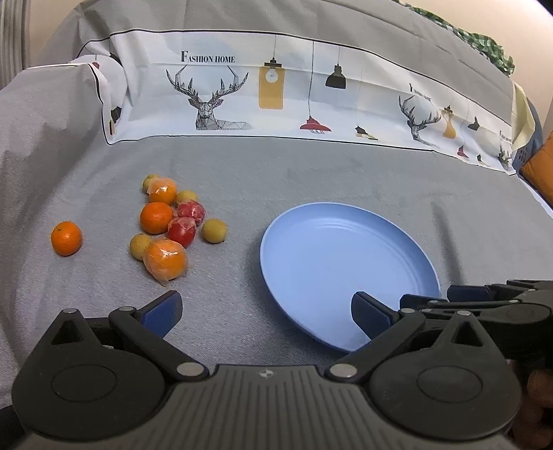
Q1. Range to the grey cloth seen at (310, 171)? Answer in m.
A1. 0.434 meters.

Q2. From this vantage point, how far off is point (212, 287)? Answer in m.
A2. 0.233 meters.

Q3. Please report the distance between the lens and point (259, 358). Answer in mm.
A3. 187 millimeters.

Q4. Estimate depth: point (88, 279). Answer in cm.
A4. 20.6 centimeters.

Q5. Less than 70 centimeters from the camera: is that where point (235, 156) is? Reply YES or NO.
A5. YES.

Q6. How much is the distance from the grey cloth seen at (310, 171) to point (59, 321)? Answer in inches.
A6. 16.2 inches.

